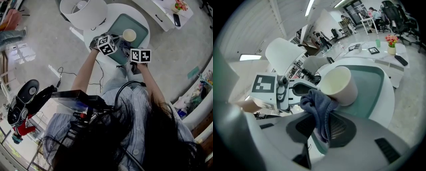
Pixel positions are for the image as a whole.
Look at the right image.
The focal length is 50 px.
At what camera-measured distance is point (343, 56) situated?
74.1cm

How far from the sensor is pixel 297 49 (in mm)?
200

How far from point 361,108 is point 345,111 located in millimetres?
46

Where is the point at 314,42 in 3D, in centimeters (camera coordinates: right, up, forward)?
(-57.7, 382.9, 375.0)

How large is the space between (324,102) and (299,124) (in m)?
0.058

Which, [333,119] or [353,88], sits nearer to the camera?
[333,119]

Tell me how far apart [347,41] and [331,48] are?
3.721ft

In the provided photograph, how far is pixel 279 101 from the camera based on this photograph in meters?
0.107

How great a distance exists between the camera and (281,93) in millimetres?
111

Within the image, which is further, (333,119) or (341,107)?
(341,107)

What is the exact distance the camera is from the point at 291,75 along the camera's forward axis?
113.86 inches

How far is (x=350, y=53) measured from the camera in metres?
0.662

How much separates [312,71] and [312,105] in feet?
2.545

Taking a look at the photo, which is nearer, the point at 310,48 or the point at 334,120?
the point at 334,120

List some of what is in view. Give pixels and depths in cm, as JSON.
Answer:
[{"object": "nubby grey-blue cloth", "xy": [318, 105], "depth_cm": 9.4}]

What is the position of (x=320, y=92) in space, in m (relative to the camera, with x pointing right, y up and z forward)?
(-0.001, -0.015, 0.106)

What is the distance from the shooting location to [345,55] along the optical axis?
2.340 feet

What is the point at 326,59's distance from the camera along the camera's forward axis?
0.656 metres
